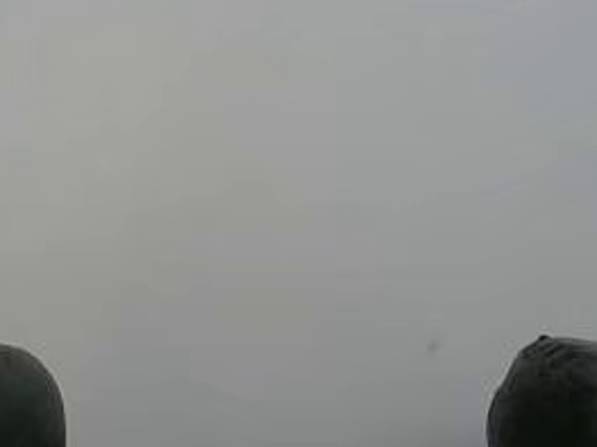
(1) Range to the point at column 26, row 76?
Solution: 473 mm.
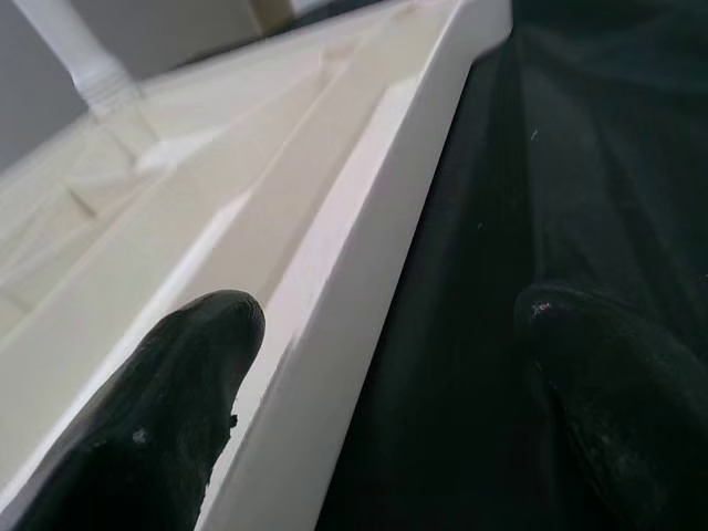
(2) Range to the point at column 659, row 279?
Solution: 120 mm.
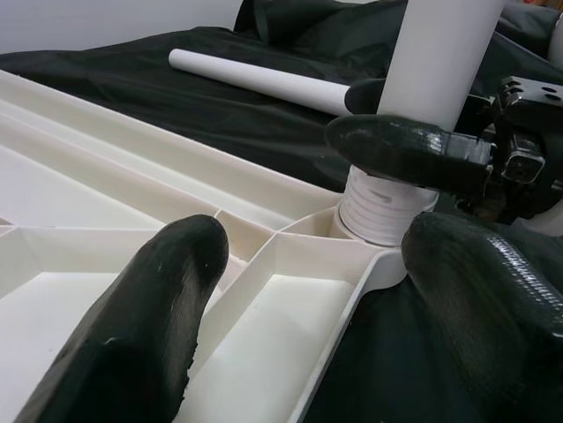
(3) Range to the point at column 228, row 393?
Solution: 166 mm.
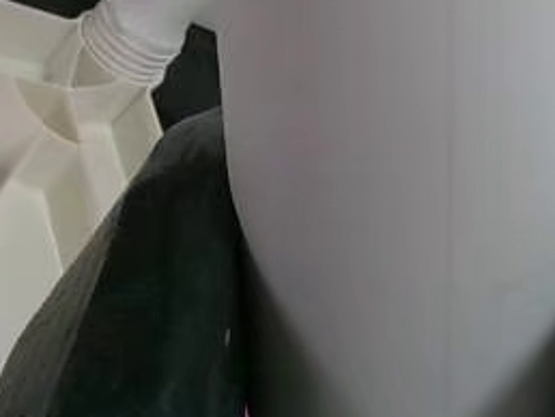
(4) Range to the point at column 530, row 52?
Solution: 60 mm.
